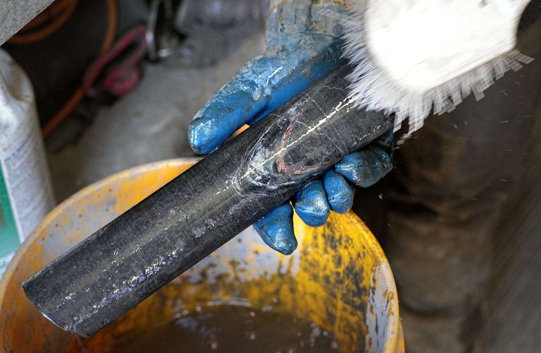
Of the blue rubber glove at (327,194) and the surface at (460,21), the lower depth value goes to the surface at (460,21).
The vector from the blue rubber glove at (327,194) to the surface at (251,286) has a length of 154 millimeters.
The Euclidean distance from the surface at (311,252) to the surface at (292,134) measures 132 millimeters.
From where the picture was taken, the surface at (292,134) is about 459 millimeters away.
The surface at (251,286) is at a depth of 600 millimeters.
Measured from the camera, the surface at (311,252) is 559 millimeters away.
